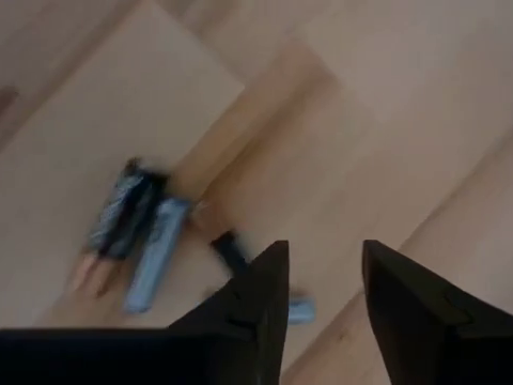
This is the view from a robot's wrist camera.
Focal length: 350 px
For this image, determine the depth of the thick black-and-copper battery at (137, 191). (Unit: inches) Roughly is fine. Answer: That's 4 inches.
